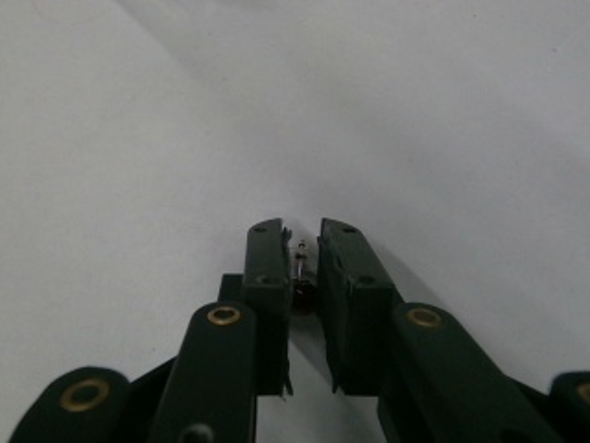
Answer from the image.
[request] How far off is the spot at (x=54, y=89) from whoever took this picture? Answer in cm.
[reply] 13
[request] How far off is the spot at (x=301, y=213) from whoever took this picture? Answer in cm.
[reply] 12
[request] How far off is the spot at (x=428, y=104) from whoever took this picture? Answer in cm.
[reply] 13
[request] How far off is the spot at (x=458, y=41) from whoever took this picture? Answer in cm.
[reply] 13
[request] How far off is the spot at (x=469, y=329) from whoever took this picture? Answer in cm.
[reply] 11
[request] How far off is the spot at (x=474, y=240) from whoever took this picture? Answer in cm.
[reply] 11
